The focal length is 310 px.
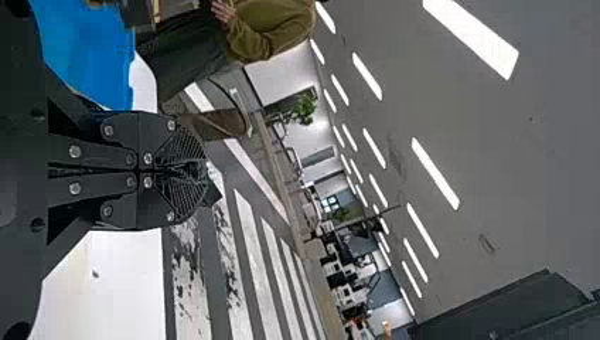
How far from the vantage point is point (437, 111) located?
12.271 ft

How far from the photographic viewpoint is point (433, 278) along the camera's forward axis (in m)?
7.029

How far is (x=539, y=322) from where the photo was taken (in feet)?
3.945

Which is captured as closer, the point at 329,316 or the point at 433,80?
the point at 433,80

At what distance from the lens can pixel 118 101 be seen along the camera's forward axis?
497 millimetres

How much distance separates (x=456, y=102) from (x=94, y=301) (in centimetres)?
357.4

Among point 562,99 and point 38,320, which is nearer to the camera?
point 38,320

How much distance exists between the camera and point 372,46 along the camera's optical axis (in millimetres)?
4944

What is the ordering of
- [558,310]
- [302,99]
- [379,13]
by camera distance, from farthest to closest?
[302,99] → [379,13] → [558,310]

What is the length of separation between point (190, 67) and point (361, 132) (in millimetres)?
6113

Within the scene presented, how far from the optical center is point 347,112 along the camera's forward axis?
7.377 m

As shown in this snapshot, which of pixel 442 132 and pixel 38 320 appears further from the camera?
pixel 442 132

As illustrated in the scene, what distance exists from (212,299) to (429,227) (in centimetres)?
470.9

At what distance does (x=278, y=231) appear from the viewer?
5.430 meters

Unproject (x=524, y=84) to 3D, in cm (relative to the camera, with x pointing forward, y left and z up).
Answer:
(229.6, -165.4, 63.6)

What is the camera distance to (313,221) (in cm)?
810.2

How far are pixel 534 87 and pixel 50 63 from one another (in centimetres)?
273.6

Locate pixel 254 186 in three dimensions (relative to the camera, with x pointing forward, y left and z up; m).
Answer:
(5.077, 0.838, -0.291)

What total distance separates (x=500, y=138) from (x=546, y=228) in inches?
34.62

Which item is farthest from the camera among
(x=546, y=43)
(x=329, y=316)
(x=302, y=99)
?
(x=302, y=99)

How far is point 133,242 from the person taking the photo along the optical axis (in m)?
0.489

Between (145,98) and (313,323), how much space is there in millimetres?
5190

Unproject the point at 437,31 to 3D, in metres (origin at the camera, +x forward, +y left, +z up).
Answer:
(3.126, -1.362, 1.401)
